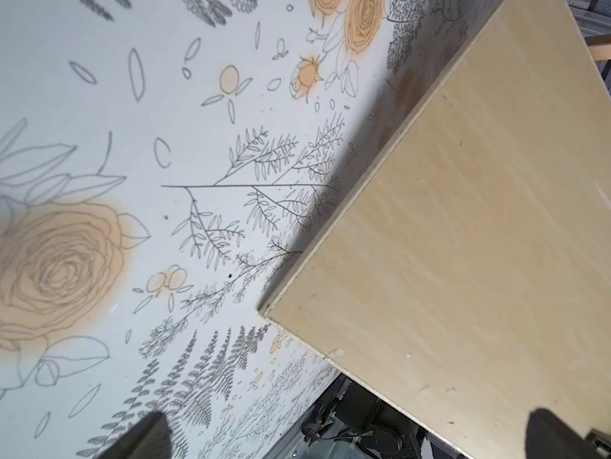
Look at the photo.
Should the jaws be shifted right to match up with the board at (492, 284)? Yes.
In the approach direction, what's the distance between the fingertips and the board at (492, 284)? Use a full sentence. The axial distance from the jaws to the board at (492, 284) is 0.175 meters.
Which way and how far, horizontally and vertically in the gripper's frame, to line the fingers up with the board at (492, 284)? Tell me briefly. Shift 0.118 meters right and 0.088 meters down.
